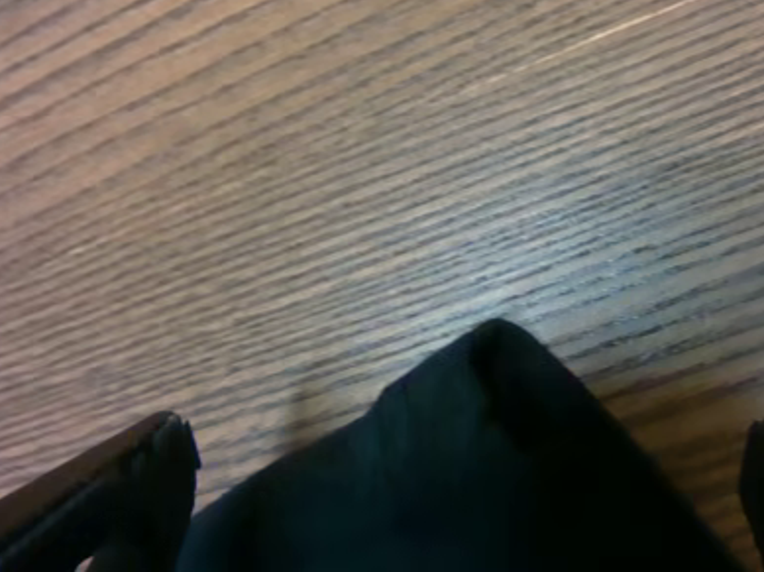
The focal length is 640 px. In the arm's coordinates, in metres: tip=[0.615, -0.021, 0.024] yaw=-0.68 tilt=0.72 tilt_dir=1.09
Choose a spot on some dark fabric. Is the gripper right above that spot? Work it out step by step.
Dark fabric: pixel (488, 474)
Going straight down, the gripper lands at: (489, 439)
Offset right in the image ~ 0.000 m
Offset up in the image ~ -0.006 m
Image right, in the arm's axes = (cos(yaw), sin(yaw)) = (cos(-0.68), sin(-0.68)) = (0.778, -0.629)
Image up, in the arm's axes = (-sin(yaw), cos(yaw)) = (0.629, 0.778)
Move = offset right * image right + offset up * image up = 0.000 * (0.778, -0.629) + (-0.006) * (0.629, 0.778) = (-0.004, -0.005) m
Target = tip + move = (0.615, -0.021) + (-0.004, -0.005) = (0.611, -0.026) m
Distance to move = sqrt((-0.004)**2 + (-0.005)**2) = 0.006 m
Lined up (within 0.02 m)? 0.006 < 0.02, so yes
